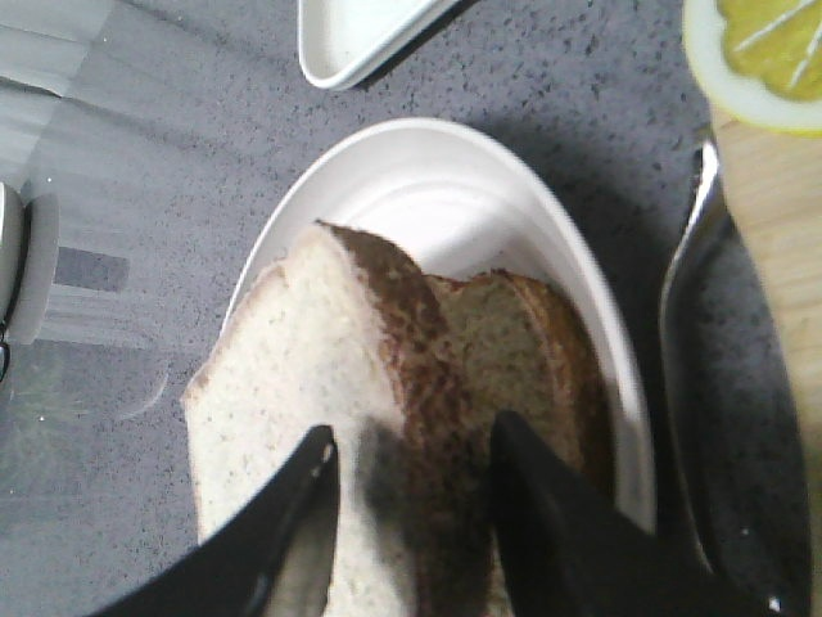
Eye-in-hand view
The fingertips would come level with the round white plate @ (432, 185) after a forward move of 3.8 inches.
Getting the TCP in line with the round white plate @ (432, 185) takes 0.2 inches to the right and 1.3 inches up.
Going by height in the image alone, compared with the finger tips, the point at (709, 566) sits lower.
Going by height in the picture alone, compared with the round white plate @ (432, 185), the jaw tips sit lower.
